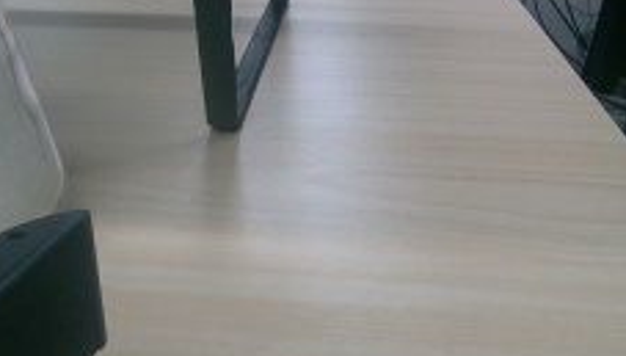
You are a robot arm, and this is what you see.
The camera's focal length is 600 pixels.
the spot at pixel (610, 227) depth value (cm): 19.1
farther item, the spot at pixel (227, 31) vs the spot at pixel (324, 346): spot at pixel (227, 31)
farther one between the spot at pixel (401, 109) and the spot at pixel (420, 238): spot at pixel (401, 109)
measured depth of the spot at pixel (580, 277) (cm): 17.1
lens-to-spot at pixel (59, 67) distance (cm): 31.1
the spot at pixel (420, 238) to the spot at pixel (401, 109) straight line (cm): 9.4
